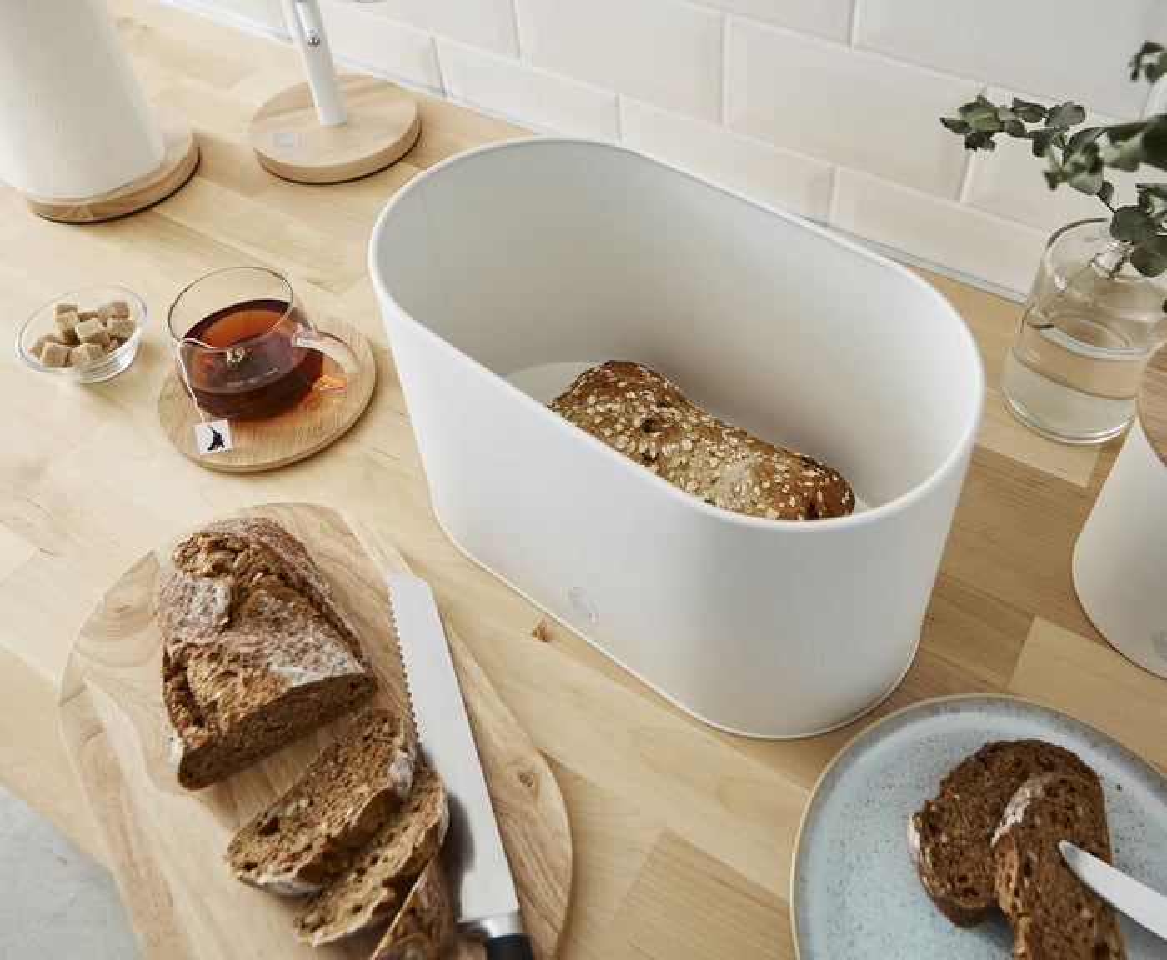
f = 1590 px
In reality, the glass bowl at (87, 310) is 83 millimeters wide.
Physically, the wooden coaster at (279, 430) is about 122 millimeters in length.
